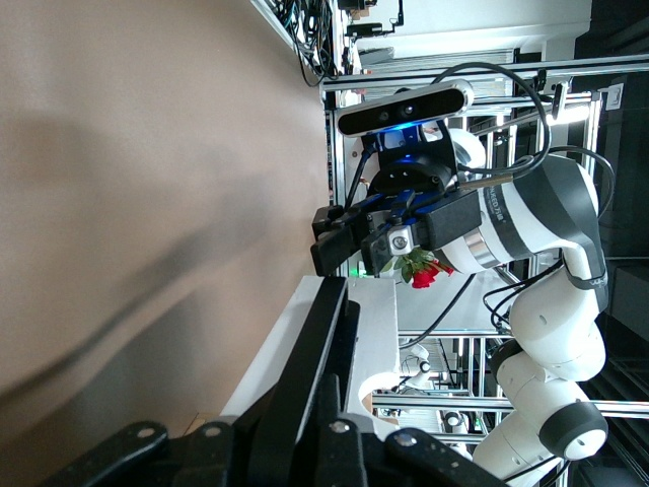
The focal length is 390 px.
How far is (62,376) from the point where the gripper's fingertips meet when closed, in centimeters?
17.4

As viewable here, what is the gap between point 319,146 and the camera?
127.2 centimetres

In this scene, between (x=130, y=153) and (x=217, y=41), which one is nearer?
(x=130, y=153)

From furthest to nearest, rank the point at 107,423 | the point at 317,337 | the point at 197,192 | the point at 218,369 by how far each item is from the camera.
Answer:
the point at 218,369, the point at 197,192, the point at 107,423, the point at 317,337

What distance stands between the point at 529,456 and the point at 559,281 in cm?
28.8

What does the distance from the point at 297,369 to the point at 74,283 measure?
19.4cm

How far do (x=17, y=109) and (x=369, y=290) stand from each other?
0.733 ft

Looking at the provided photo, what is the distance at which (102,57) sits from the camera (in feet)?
0.921

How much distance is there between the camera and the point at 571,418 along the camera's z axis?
529 mm

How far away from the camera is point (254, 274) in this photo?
0.606m

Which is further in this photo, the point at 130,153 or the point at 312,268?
the point at 312,268

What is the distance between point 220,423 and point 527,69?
137.9cm

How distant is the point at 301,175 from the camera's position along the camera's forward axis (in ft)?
3.171

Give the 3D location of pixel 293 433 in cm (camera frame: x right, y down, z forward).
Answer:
(-1.0, 5.2, 11.0)

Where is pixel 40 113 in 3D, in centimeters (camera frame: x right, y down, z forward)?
(-16.9, -7.9, 22.8)

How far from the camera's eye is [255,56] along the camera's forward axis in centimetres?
62.9

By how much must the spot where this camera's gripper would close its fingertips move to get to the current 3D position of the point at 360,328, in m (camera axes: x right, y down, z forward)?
(0.027, -0.020, 0.041)

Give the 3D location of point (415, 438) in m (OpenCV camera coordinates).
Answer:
(0.024, 0.053, 0.109)

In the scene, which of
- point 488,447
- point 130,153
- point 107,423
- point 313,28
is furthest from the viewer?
point 313,28

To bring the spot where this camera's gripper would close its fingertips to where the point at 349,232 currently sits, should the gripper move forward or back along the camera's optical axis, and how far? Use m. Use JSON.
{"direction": "forward", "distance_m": 0.116}

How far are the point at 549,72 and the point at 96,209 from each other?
1338 mm

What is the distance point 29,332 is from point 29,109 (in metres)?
0.127

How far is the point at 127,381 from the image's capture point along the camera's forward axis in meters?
0.304

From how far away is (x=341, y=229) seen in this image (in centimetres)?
27.6

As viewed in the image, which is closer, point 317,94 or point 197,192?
point 197,192

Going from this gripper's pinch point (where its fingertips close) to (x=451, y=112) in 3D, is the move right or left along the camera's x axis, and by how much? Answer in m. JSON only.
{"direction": "right", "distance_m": 0.101}

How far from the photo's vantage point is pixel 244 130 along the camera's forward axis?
574 mm
